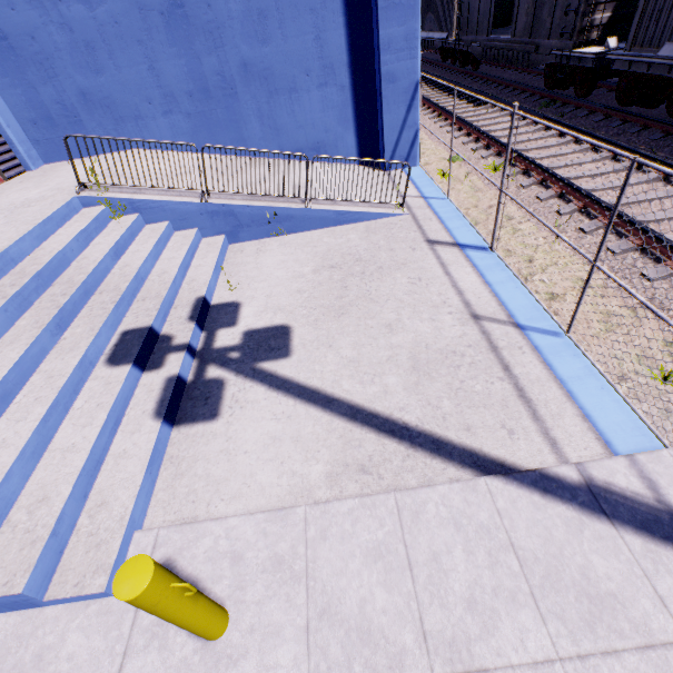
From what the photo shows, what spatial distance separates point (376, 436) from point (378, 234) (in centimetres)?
473

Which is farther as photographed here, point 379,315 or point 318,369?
point 379,315

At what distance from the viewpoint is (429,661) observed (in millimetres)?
2338

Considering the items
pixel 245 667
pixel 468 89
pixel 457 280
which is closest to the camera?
pixel 245 667

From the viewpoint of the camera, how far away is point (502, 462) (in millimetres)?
3377

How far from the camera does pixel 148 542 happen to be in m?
3.19

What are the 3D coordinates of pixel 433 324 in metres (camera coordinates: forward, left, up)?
(4.99, -1.36, 0.17)

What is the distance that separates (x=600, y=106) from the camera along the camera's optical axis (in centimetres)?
1103

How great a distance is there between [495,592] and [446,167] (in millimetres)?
9875

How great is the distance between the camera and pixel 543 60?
43.3ft

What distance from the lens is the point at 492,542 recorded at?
2.80 m

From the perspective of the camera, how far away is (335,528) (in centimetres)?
305

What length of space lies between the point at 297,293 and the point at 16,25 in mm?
8933

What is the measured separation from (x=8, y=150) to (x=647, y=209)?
46.2 ft

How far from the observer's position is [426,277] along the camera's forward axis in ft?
19.3

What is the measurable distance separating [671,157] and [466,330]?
800cm

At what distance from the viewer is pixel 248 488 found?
3546 millimetres

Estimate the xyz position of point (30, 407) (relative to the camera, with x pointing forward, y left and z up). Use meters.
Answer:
(3.82, 3.26, -0.76)

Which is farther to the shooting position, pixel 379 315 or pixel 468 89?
pixel 468 89

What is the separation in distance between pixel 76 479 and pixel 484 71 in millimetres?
25429

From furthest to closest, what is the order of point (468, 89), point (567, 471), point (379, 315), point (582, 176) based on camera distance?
1. point (468, 89)
2. point (582, 176)
3. point (379, 315)
4. point (567, 471)

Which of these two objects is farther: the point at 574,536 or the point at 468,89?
the point at 468,89

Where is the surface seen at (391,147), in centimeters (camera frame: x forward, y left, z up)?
(965, -147, 510)
